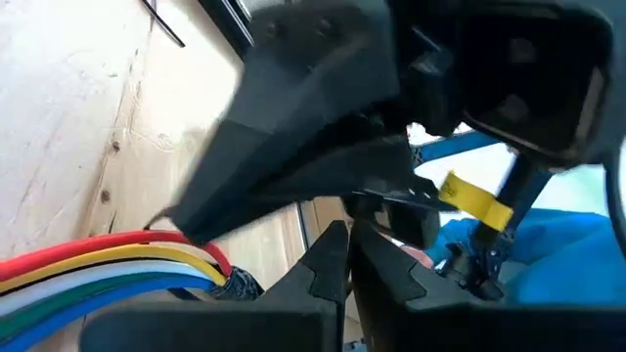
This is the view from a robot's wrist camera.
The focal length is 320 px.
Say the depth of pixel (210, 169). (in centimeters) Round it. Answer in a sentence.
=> Pixel (210, 169) has a depth from the camera of 8 cm.
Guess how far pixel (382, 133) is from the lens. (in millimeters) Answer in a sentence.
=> The z-distance from the camera to pixel (382, 133) is 98 mm.
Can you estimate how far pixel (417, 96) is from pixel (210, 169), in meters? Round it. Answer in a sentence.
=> Going straight from pixel (210, 169) to pixel (417, 96) covers 0.07 m.
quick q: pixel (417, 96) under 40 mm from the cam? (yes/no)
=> no
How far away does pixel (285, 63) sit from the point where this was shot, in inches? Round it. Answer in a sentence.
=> Pixel (285, 63) appears at a camera distance of 4 in.
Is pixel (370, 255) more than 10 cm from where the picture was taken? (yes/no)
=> no
